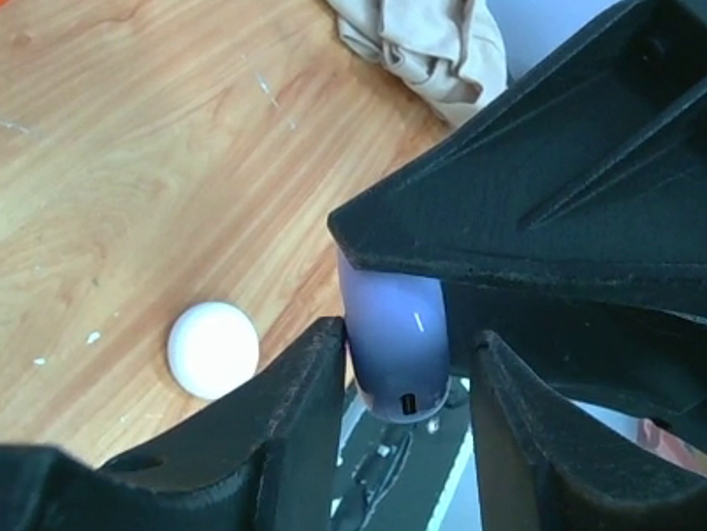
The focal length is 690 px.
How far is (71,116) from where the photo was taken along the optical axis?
337 mm

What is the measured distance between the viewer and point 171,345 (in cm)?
34.6

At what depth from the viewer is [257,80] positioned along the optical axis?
0.431m

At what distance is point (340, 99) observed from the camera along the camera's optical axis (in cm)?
48.6

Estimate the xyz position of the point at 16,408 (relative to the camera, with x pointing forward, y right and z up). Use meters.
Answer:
(0.298, -0.140, -0.060)

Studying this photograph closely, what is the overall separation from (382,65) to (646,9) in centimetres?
41.5

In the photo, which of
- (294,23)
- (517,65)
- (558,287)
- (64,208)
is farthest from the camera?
(517,65)

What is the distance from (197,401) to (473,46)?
1.107 feet

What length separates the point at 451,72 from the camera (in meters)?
0.515

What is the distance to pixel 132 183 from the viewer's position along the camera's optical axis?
0.355 meters

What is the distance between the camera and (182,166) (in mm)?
379

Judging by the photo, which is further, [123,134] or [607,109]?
[123,134]

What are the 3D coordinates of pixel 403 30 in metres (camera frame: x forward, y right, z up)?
(0.490, 0.036, 0.169)

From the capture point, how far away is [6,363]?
0.298m

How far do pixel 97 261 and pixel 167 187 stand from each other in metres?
0.058

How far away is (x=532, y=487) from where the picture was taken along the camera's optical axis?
0.067m

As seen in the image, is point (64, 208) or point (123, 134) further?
point (123, 134)

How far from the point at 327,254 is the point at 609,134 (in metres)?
0.331

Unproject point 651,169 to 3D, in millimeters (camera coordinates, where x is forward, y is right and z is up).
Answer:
(123, 55, 18)

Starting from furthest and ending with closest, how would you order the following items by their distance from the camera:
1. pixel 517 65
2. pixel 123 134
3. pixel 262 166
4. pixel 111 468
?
pixel 517 65
pixel 262 166
pixel 123 134
pixel 111 468

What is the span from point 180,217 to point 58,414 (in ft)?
0.381

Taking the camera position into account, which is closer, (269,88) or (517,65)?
(269,88)

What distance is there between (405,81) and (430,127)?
0.219 ft
